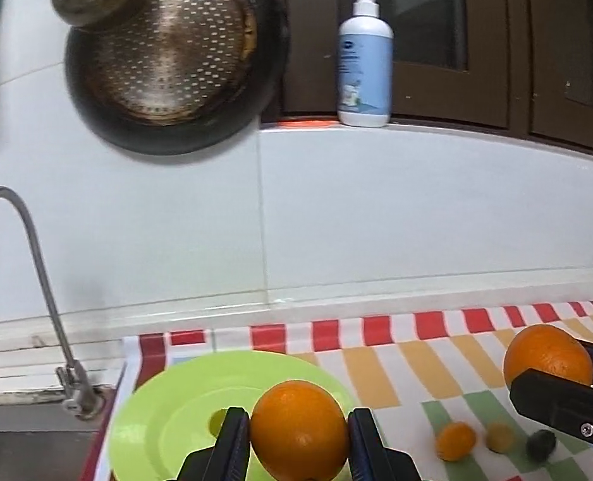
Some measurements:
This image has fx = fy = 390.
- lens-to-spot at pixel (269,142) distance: 404 mm
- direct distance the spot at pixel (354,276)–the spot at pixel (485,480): 283 mm
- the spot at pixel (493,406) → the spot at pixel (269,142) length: 356 mm
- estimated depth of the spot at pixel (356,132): 416 mm
